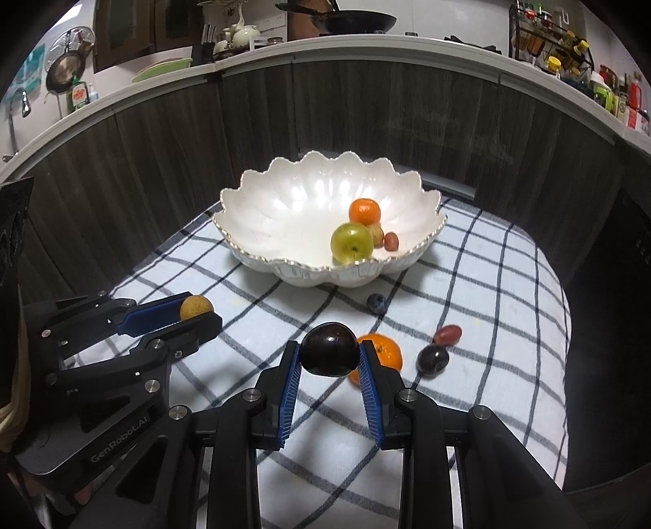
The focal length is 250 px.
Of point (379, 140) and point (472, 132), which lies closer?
point (472, 132)

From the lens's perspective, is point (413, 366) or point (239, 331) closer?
point (413, 366)

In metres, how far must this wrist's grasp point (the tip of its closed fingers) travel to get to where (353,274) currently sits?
0.094

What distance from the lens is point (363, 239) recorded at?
258mm

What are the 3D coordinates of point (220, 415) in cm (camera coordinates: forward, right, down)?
(6.6, -3.5, 4.3)

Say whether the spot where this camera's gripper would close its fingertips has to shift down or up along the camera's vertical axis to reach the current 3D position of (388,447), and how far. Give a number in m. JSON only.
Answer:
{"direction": "down", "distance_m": 0.017}

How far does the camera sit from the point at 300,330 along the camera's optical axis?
23.5 centimetres

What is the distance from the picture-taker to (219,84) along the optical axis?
69.1 centimetres

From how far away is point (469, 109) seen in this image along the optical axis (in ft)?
1.409

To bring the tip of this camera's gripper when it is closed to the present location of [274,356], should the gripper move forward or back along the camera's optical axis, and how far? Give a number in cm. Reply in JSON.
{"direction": "forward", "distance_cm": 8.6}

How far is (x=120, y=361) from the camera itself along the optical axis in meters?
0.076

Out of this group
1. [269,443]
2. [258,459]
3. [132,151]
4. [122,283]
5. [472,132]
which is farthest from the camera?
[132,151]

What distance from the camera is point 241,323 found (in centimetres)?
24.0

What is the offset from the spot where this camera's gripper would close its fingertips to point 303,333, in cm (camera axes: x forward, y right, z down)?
(10.3, -2.5, 1.4)

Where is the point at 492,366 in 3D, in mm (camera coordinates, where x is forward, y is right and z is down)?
(192, 155, 81)

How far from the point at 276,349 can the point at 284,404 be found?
14.8 cm

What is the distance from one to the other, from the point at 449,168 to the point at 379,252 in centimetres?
46.1

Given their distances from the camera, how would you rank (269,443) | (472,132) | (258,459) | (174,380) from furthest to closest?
1. (472,132)
2. (174,380)
3. (258,459)
4. (269,443)

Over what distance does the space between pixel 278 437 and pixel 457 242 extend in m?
0.344

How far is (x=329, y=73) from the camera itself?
53.0 centimetres

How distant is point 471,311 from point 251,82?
0.929 meters

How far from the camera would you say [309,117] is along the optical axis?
26.20 inches

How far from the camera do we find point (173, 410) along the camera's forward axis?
6.4 centimetres

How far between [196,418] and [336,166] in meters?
0.405

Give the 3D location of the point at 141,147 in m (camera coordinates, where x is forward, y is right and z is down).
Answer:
(0.577, -0.629, -0.447)

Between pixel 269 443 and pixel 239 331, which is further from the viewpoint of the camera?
pixel 239 331

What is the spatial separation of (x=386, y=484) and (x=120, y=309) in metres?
0.212
